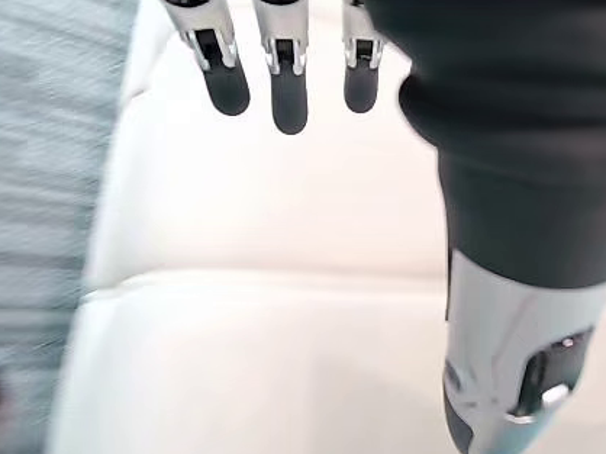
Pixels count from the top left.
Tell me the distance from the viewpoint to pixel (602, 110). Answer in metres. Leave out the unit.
0.052
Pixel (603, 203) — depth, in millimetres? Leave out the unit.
60
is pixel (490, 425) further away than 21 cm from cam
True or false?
false
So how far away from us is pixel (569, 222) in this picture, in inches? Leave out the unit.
2.5
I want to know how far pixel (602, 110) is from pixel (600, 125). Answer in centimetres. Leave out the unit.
0.3
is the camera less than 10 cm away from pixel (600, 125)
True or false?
true
